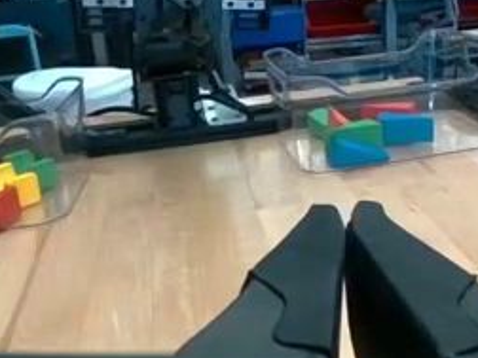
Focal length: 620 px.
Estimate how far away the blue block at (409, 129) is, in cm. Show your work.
True span ≈ 5.5 cm
Endpoints: (384, 129), (433, 129)
Span in the image = 433 - 384 = 49 px
Distance from the camera = focal length * true span / span in the image = 620 * 5.5 / 49 = 69.6 cm
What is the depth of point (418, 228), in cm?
51.3
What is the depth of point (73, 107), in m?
0.61
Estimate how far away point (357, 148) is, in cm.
64.9
